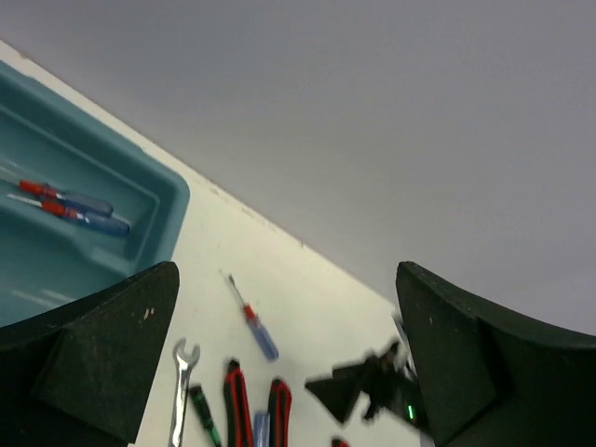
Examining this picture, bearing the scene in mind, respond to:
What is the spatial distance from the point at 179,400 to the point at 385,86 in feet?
1.631

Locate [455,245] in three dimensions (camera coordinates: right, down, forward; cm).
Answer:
(33.2, 3.6, 77.5)

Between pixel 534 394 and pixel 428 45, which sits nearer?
pixel 534 394

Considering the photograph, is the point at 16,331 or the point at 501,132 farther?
the point at 501,132

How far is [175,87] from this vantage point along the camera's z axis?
515 mm

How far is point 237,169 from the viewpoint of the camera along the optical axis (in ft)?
2.088

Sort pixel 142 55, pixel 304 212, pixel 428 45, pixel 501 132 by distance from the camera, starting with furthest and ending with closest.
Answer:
1. pixel 304 212
2. pixel 501 132
3. pixel 142 55
4. pixel 428 45

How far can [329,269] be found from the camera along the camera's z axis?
2.733 ft

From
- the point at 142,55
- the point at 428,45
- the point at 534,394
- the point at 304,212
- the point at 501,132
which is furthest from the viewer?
the point at 304,212

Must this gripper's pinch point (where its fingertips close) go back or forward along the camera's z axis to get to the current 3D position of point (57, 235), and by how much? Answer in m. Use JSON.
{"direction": "forward", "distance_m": 0.217}

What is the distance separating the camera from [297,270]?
29.37 inches

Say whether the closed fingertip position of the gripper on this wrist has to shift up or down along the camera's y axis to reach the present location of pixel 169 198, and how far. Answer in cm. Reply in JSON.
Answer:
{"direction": "up", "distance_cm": 5.5}

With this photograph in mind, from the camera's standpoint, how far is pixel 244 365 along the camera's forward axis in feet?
1.844

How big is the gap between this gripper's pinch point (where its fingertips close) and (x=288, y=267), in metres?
0.580

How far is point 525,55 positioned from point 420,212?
313 millimetres

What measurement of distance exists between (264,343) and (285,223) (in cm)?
25.2

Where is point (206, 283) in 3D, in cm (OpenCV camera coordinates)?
(-14.7, 8.6, 56.6)

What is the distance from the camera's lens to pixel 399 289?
0.482ft

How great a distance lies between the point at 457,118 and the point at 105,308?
549 millimetres

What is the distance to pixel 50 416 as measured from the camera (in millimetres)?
74

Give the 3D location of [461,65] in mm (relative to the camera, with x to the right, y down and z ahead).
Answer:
(209, -212, 469)

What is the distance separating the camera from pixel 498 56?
0.458 metres

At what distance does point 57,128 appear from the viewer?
1.340ft

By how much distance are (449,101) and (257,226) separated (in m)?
0.393

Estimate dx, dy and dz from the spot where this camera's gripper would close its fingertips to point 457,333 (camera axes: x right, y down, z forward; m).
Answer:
(0.046, 0.011, -0.056)

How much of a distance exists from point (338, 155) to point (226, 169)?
196mm

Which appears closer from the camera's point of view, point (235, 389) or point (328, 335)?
point (235, 389)
